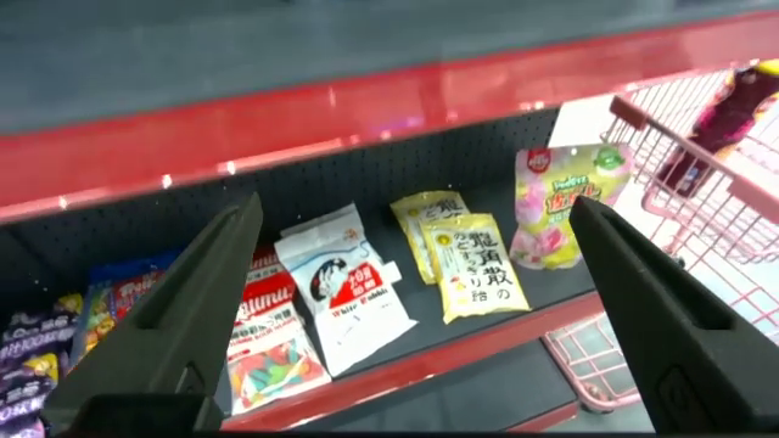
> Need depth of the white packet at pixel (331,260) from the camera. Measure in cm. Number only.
60
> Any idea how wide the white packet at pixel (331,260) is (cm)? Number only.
12
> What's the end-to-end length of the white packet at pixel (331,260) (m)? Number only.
0.21
